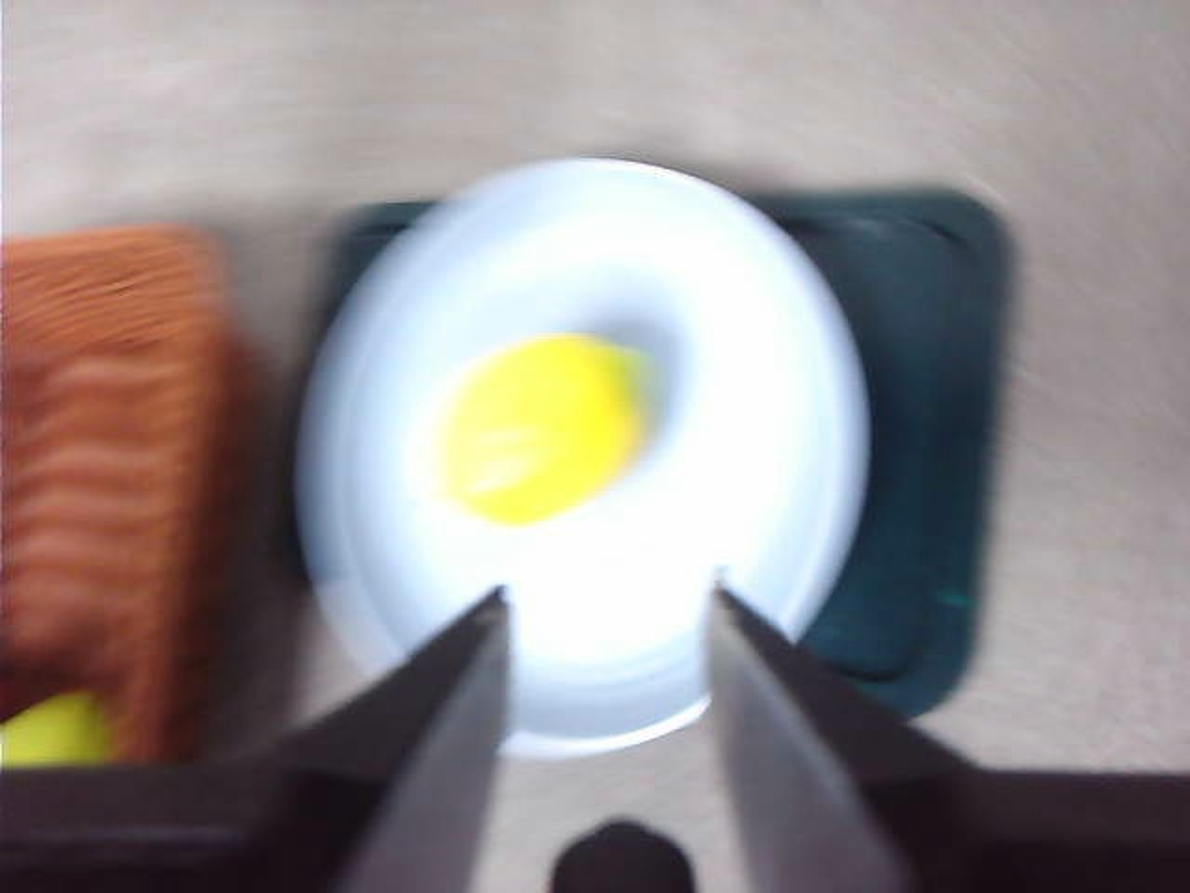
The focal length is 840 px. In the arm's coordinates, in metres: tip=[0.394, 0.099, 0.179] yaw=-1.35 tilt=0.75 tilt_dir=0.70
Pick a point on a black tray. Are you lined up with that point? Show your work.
Black tray: at (915, 261)
Going straight down, the gripper lands at: (802, 670)
Offset right in the picture ≈ 0.043 m
Offset up in the picture ≈ 0.123 m
Picture right, in the arm's axes = (cos(yaw), sin(yaw)) = (cos(-1.35), sin(-1.35)) = (0.219, -0.976)
Picture up, in the arm's axes = (-sin(yaw), cos(yaw)) = (0.976, 0.219)
Move = offset right × picture right + offset up × picture up = 0.043 × (0.219, -0.976) + 0.123 × (0.976, 0.219) = (0.129, -0.015) m
New position = tip + move = (0.394, 0.099) + (0.129, -0.015) = (0.523, 0.084) m
Length of the move = √(0.129² + (-0.015)²) = 0.130 m
Lined up (within 0.02 m)? 0.130 ≥ 0.02, so no
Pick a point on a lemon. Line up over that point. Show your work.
Lemon: at (547, 419)
Going straight down, the gripper lands at: (802, 670)
Offset right in the picture ≈ -0.060 m
Offset up in the picture ≈ 0.069 m
Picture right, in the arm's axes = (cos(yaw), sin(yaw)) = (cos(-1.35), sin(-1.35)) = (0.219, -0.976)
Picture up, in the arm's axes = (-sin(yaw), cos(yaw)) = (0.976, 0.219)
Move = offset right × picture right + offset up × picture up = -0.060 × (0.219, -0.976) + 0.069 × (0.976, 0.219) = (0.054, 0.074) m
New position = tip + move = (0.394, 0.099) + (0.054, 0.074) = (0.448, 0.173) m
Length of the move = √(0.054² + 0.074²) = 0.092 m
Lined up before moving (within 0.02 m)? 0.092 ≥ 0.02, so no
